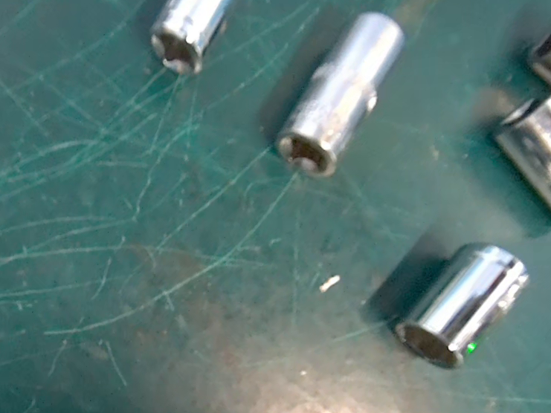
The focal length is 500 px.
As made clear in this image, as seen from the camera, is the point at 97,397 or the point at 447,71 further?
the point at 447,71

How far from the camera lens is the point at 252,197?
10.4 cm

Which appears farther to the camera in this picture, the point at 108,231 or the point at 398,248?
the point at 398,248

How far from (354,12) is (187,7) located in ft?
0.116

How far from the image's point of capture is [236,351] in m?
0.098

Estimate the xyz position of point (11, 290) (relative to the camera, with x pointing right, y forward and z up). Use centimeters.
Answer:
(-4.8, 8.3, -1.4)

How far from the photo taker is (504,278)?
11.3 centimetres

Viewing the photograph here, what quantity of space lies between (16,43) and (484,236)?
0.331ft

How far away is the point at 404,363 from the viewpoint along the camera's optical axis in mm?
112

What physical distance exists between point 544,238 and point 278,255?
0.190 feet

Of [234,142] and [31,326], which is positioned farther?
[234,142]

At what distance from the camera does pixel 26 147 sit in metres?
0.088

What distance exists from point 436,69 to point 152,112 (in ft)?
0.195

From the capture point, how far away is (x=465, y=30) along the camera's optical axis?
0.412 ft

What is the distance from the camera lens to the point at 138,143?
0.097m

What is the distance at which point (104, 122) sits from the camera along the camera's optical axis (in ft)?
0.310

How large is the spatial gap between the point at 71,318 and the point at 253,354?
0.037m

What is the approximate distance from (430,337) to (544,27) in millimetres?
66

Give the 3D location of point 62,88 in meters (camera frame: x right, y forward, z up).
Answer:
(-0.040, 0.092, 0.021)

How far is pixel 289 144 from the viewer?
0.105m

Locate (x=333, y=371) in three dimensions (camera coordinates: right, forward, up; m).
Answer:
(0.011, 0.105, -0.032)
